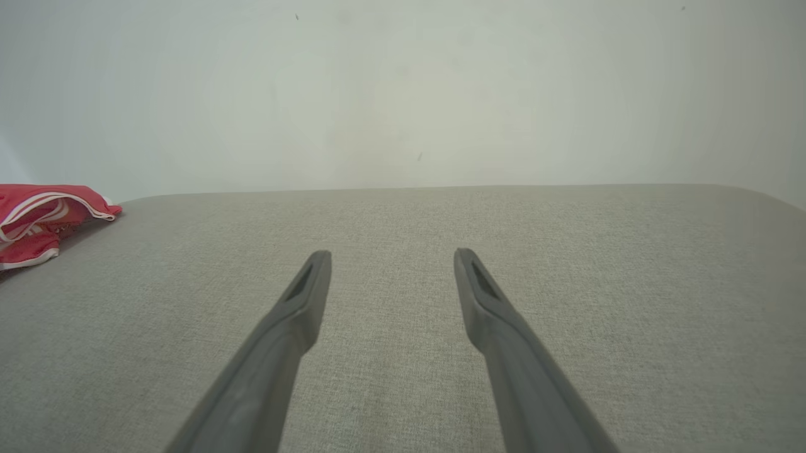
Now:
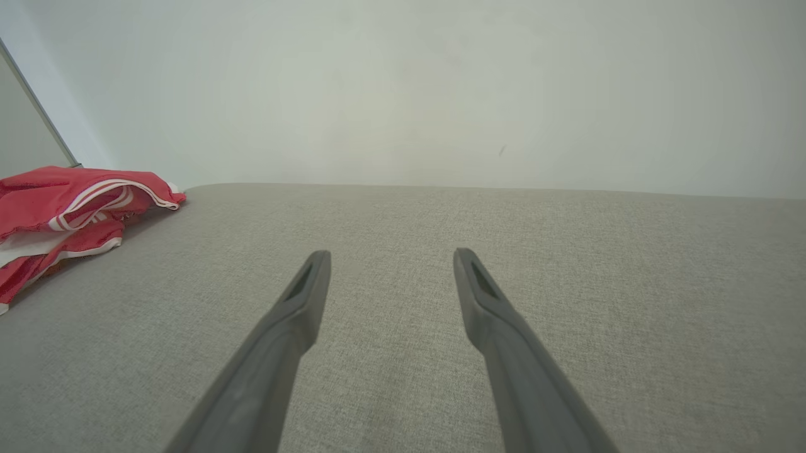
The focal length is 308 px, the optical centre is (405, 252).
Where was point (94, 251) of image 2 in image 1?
[32, 262]
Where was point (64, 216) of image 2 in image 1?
[2, 228]
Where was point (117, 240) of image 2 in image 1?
[54, 251]
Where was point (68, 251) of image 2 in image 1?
[4, 263]
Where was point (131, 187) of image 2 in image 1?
[67, 199]
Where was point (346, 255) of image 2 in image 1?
[276, 245]
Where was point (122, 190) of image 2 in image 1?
[57, 203]
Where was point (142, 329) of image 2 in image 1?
[91, 318]
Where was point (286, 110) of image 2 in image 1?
[221, 124]
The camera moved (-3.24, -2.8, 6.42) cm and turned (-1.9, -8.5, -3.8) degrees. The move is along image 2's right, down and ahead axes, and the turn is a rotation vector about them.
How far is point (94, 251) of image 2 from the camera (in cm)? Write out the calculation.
Match in image 1: (32, 262)
Lens distortion: too large to triangulate
Estimated depth: about 35.0 cm
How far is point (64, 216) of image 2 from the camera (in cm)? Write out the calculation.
Match in image 1: (2, 228)
Lens distortion: too large to triangulate
Estimated depth: about 31.6 cm
